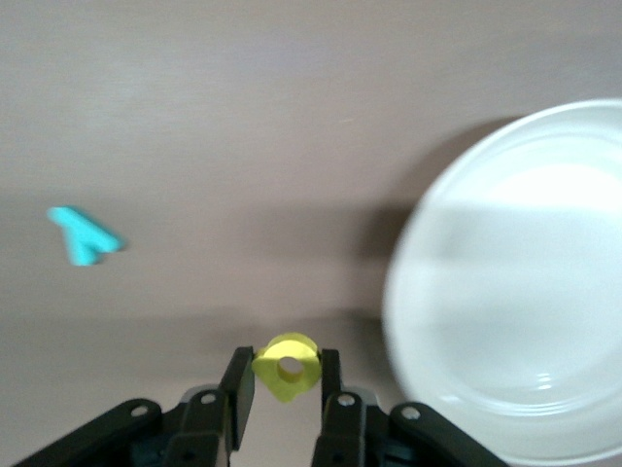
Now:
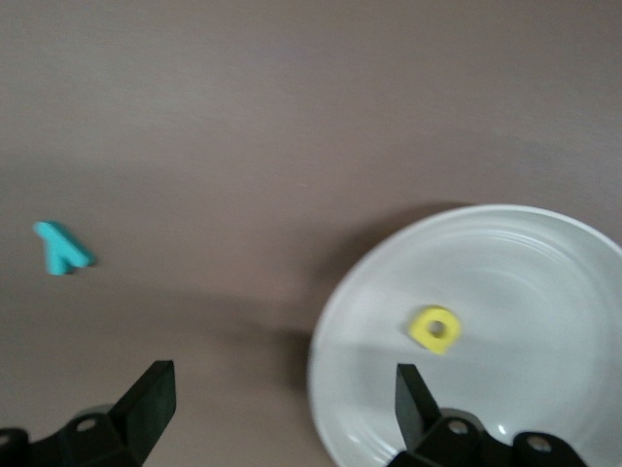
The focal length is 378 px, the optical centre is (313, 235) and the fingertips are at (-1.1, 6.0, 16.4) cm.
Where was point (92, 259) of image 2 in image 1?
[122, 242]
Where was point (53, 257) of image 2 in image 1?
[77, 245]
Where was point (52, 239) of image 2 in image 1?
[73, 225]
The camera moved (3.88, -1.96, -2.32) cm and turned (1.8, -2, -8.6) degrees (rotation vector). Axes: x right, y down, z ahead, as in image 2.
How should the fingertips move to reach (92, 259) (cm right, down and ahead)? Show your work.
Same point in image 1: (122, 242)
Lens distortion: small
With the camera's turn undone = (122, 242) rotated by (-1.8, 2, 8.6) degrees = (138, 226)
Shift in x = 138 - 92 = 46 px
Pixels from centre = 138 - 313 = -175 px
Depth = (focal length * move right - pixels from centre * move ahead) / shift = (378 * 3.88 - (-175) * (-2.32)) / 46 = (1466.64 - 406) / 46 = 1060.64 / 46 = 23.1 cm
Right of the camera ~ -13.7 cm
Down from the camera ~ 1.5 cm
Offset = (right, down, depth) - fingertips = (-13.7, 1.5, 23.1) - (-1.1, 6.0, 16.4) = (-12.6, -4.5, 6.7) cm
If I closed now, would that point be between the fingertips? no
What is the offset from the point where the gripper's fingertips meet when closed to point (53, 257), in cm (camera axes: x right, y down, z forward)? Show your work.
Same point in image 1: (77, 245)
Lens distortion: small
With the camera's turn undone = (77, 245) rotated by (-1.8, 2, 8.6) degrees = (95, 223)
Shift in x = 95 - 53 = 42 px
Pixels from centre = 95 - 313 = -218 px
Depth = (focal length * move right - pixels from centre * move ahead) / shift = (378 * 3.88 - (-218) * (-2.32)) / 42 = (1466.64 - 505.76) / 42 = 960.88 / 42 = 22.9 cm
Right of the camera ~ -15.9 cm
Down from the camera ~ 1.4 cm
Offset = (right, down, depth) - fingertips = (-15.9, 1.4, 22.9) - (-1.1, 6.0, 16.4) = (-14.8, -4.6, 6.5) cm
If I closed now, would that point be between the fingertips? no
